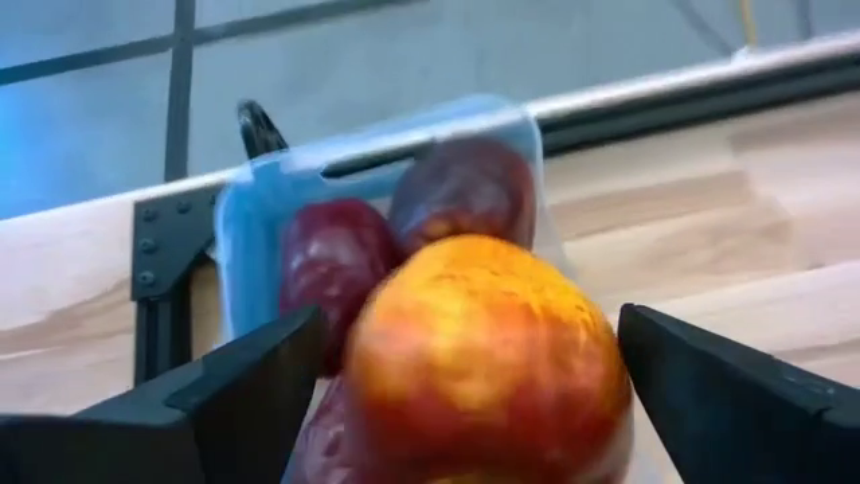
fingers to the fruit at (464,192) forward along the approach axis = 42 millimetres
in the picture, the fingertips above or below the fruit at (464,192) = below
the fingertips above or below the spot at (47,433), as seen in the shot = above
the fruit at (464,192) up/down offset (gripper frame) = up: 23 millimetres
